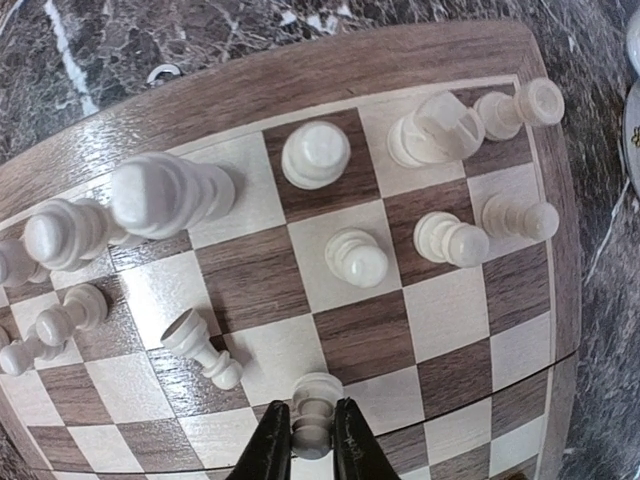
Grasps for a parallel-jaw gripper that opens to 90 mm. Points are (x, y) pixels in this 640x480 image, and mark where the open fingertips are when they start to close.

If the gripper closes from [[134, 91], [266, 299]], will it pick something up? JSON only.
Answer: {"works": true}

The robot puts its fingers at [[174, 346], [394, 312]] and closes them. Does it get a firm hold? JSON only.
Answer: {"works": false, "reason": "misses"}

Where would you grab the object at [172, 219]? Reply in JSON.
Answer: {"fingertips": [[184, 94], [208, 294]]}

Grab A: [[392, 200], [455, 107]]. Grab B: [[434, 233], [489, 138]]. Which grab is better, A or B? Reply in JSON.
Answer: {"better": "A", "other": "slips"}

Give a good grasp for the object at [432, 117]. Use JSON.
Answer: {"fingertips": [[399, 85], [422, 200]]}

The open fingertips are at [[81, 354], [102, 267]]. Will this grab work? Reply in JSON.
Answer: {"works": true}

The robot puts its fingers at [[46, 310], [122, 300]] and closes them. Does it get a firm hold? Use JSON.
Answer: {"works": true}

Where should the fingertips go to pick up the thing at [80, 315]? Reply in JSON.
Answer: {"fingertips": [[76, 273], [89, 344]]}

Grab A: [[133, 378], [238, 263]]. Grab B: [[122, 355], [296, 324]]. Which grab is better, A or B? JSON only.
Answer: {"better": "B", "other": "blocked"}

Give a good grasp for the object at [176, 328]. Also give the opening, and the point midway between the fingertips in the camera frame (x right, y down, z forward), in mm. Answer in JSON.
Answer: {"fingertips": [[177, 375], [252, 313]], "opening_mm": 37, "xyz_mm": [-32, 34, 105]}

